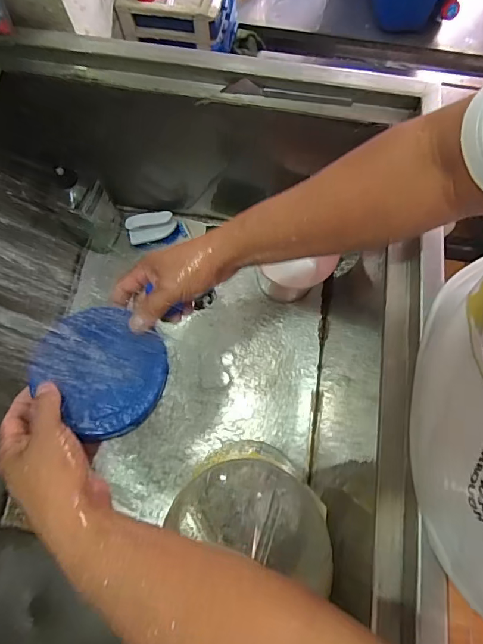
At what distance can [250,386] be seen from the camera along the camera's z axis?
31.95 inches

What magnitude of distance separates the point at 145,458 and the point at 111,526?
479 millimetres

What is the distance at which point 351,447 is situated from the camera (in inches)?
31.14

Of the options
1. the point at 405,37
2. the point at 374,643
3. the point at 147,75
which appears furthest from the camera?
the point at 405,37

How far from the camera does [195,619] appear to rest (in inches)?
11.09

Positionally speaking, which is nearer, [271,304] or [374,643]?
[374,643]

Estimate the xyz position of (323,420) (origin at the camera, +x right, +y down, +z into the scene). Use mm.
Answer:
(150, 171, 801)

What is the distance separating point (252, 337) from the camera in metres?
0.825

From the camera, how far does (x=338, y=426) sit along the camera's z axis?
79.8cm

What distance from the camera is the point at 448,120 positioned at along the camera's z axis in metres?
0.297

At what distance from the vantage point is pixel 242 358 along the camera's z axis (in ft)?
2.691

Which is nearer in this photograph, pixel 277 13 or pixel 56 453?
pixel 56 453

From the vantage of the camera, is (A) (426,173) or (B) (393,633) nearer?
(A) (426,173)

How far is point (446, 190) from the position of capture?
0.320 m

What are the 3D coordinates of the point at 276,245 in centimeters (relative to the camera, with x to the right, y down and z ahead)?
(3.4, -7.5, 39.0)

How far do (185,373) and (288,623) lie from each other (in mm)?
564

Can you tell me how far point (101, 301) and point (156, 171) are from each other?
28.9 centimetres

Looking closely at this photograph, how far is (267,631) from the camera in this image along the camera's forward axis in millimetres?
275

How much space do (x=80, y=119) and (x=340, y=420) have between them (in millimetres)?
704

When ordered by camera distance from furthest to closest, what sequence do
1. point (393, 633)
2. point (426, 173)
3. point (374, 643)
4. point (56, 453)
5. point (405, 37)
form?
point (405, 37) → point (393, 633) → point (56, 453) → point (426, 173) → point (374, 643)

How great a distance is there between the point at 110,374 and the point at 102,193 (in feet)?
1.465

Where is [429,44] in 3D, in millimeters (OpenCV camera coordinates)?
(377, -554, 748)

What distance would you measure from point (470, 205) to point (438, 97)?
22.7cm
